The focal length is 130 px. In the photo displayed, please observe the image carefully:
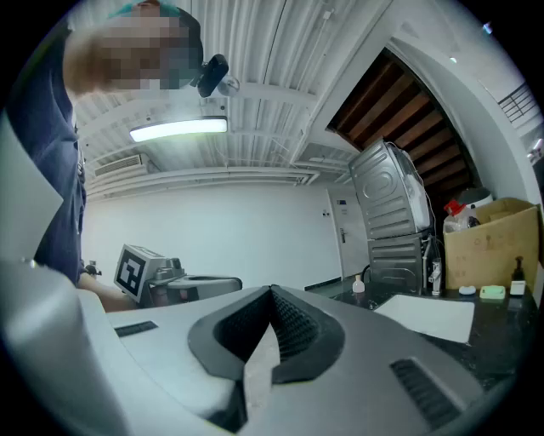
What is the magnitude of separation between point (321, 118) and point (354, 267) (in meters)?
3.03

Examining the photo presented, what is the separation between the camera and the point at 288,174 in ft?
7.95

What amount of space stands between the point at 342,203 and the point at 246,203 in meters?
2.31

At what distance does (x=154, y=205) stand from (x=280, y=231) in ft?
8.67

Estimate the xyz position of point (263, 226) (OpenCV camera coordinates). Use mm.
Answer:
(-165, 144, 2392)

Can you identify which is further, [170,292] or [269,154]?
[269,154]

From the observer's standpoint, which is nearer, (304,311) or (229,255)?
(304,311)

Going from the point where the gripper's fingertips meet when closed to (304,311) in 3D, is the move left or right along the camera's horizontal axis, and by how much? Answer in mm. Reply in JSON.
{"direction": "right", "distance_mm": 28}

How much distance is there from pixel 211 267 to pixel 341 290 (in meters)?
2.41

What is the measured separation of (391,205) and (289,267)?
1.93m

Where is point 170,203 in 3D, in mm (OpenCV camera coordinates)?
(-2007, -321, 2142)

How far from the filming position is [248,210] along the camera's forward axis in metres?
2.41

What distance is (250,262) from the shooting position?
221.2 centimetres

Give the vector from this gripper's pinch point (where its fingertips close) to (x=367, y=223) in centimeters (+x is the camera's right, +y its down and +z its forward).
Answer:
(93.5, -1.2, 96.7)

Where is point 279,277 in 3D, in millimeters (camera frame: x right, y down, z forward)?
(137, 1074, 2257)

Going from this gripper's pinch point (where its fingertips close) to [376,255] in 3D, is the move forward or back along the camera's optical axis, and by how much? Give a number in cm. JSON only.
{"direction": "forward", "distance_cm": 86.8}

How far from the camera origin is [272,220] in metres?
2.45

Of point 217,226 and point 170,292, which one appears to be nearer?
point 170,292

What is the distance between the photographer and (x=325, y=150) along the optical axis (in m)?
2.21

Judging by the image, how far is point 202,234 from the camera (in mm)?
2155

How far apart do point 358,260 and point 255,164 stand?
3.19 m

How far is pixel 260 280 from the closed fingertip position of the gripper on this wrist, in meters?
2.33

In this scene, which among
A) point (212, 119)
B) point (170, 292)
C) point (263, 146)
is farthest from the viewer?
point (263, 146)

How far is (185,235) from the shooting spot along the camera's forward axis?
2090 millimetres

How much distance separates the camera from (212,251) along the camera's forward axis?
2128mm

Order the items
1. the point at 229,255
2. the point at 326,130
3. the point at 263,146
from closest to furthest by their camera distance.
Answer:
1. the point at 326,130
2. the point at 263,146
3. the point at 229,255

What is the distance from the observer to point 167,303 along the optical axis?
5.26 inches
